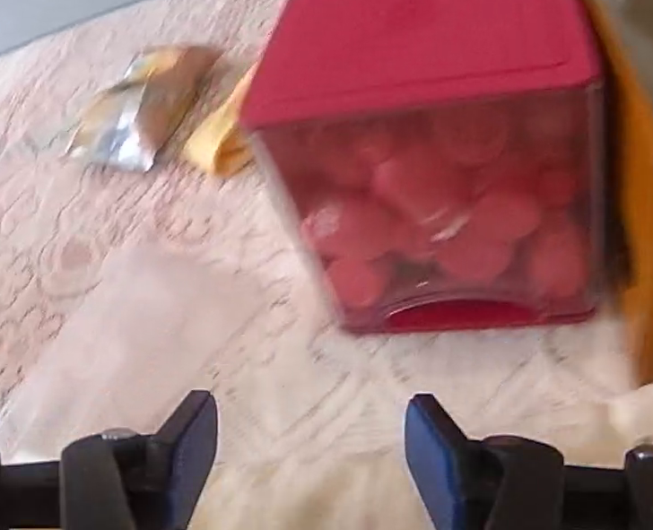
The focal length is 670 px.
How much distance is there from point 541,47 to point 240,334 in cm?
18.4

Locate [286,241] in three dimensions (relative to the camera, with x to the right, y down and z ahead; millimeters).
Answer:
(-20, -12, 341)

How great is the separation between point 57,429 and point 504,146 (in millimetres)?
236

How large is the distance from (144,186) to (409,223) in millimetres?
226

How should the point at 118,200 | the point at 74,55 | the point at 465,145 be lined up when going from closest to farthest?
the point at 465,145, the point at 118,200, the point at 74,55

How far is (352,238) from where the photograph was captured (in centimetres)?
24.9

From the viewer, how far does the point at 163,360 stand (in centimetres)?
30.9

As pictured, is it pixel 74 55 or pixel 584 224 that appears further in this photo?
pixel 74 55

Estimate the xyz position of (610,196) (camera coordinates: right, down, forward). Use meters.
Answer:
(0.104, -0.025, 0.231)

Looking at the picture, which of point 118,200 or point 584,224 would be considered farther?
point 118,200

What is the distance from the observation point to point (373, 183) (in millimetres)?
229

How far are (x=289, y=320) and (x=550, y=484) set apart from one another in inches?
8.90

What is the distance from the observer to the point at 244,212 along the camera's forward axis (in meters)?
0.364

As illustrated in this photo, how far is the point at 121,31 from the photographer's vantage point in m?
0.603

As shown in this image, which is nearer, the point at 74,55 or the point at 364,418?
the point at 364,418

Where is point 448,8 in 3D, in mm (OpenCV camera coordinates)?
(43, -91, 224)

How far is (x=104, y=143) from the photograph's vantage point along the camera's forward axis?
16.73 inches

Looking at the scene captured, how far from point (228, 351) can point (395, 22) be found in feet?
0.528

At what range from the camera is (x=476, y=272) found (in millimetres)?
248

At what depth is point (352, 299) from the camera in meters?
0.273

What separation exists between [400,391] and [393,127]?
0.353 ft

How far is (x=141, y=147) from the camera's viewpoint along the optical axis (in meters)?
0.409

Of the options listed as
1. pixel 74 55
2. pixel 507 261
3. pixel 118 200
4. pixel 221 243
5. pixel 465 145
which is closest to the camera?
pixel 465 145
